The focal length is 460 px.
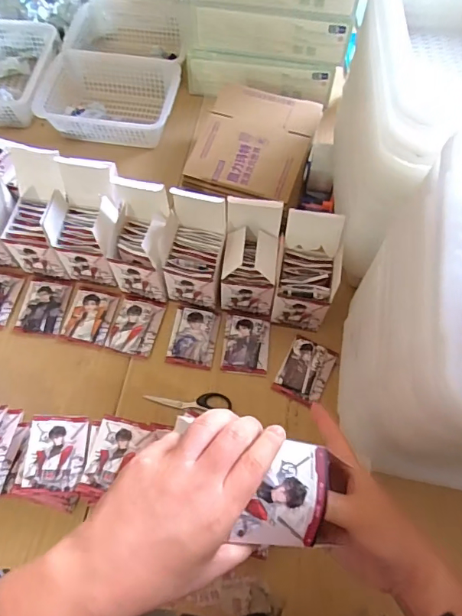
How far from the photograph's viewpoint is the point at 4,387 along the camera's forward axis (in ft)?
2.37

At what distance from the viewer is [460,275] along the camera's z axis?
13.49 inches

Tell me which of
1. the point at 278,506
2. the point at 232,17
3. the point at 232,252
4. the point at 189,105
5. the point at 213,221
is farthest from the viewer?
the point at 189,105

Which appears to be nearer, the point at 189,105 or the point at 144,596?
the point at 144,596

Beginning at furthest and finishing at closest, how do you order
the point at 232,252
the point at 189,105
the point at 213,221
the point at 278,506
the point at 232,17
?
1. the point at 189,105
2. the point at 232,17
3. the point at 213,221
4. the point at 232,252
5. the point at 278,506

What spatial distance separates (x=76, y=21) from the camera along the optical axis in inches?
42.17

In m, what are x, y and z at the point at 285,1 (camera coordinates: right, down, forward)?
(0.103, -0.576, 0.865)

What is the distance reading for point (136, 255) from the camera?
73.0 cm

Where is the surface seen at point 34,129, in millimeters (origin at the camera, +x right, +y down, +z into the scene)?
(-429, -389, 1004)

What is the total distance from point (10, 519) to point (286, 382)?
1.446ft

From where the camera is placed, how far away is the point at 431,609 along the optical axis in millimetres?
349

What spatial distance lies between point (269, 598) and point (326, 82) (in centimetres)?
95.0

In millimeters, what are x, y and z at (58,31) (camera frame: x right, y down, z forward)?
(-398, -638, 1065)

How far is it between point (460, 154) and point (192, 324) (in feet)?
1.56

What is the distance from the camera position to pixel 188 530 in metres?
0.28

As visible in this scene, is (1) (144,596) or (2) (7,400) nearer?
(1) (144,596)

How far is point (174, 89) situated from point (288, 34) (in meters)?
0.25

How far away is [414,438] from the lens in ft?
1.32

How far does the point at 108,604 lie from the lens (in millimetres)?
262

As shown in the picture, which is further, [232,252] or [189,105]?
[189,105]

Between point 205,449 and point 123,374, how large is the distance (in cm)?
44.5

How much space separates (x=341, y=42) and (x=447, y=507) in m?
0.84

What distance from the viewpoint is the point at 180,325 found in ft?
2.49
